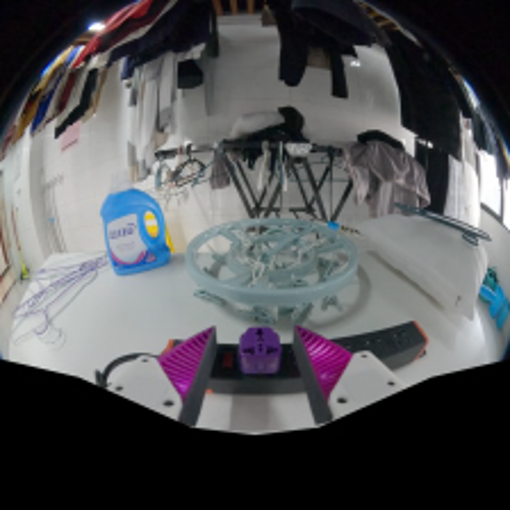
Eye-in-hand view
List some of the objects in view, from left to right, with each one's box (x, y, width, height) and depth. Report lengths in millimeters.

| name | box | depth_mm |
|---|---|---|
| blue detergent bottle | [100, 173, 71, 102] | 364 |
| black folding drying rack | [155, 139, 198, 84] | 1443 |
| round plastic drying hanger | [187, 219, 170, 86] | 391 |
| black power strip | [207, 321, 221, 73] | 165 |
| gray shirt | [344, 141, 86, 75] | 763 |

